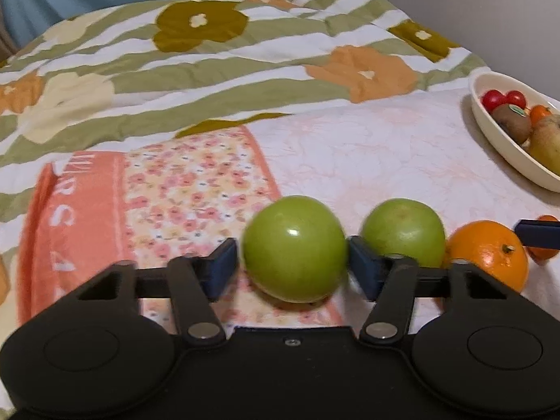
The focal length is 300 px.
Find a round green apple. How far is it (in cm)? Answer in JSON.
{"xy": [294, 247], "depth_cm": 12.7}
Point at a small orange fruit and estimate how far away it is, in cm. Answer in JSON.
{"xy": [487, 244], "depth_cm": 13.7}
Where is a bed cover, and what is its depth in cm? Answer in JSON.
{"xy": [111, 84], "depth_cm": 53.9}
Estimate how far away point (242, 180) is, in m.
0.213
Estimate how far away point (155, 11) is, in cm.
73.5
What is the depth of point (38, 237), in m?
0.139
